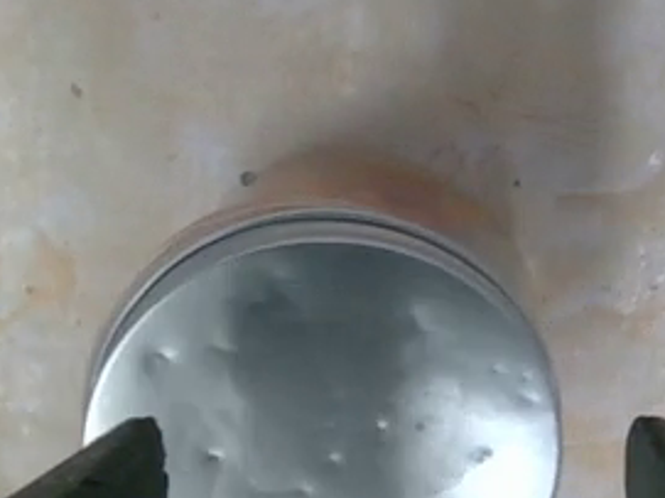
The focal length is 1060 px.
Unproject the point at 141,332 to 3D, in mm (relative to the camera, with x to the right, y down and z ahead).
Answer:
(-31, 14, 175)

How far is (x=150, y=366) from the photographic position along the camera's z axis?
0.18 m

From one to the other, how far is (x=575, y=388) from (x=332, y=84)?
0.294 ft

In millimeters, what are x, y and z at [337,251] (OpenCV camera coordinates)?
(1, 1, 171)

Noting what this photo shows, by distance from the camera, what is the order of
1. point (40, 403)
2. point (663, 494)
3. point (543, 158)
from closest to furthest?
point (663, 494) → point (543, 158) → point (40, 403)

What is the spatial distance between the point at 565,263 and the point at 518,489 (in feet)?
0.23

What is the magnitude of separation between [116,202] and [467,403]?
0.11 metres

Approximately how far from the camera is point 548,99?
226 mm

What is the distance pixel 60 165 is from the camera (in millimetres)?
255

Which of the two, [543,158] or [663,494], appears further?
[543,158]

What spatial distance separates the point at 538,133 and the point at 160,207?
0.293ft

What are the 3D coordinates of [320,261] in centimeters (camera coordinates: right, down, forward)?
(-0.2, 0.2, 17.2)

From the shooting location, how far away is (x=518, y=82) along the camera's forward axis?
22.6 centimetres

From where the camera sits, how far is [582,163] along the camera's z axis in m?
0.23

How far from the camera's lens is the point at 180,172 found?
0.25 metres

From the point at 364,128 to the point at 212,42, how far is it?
0.04 meters

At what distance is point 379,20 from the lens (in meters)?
0.23

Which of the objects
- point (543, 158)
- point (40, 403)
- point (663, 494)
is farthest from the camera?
point (40, 403)

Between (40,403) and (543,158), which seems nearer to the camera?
(543,158)

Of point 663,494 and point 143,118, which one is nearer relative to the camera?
point 663,494

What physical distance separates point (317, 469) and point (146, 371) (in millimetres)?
34

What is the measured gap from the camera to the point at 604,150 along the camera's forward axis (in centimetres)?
22.6

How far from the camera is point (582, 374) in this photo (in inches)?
9.57
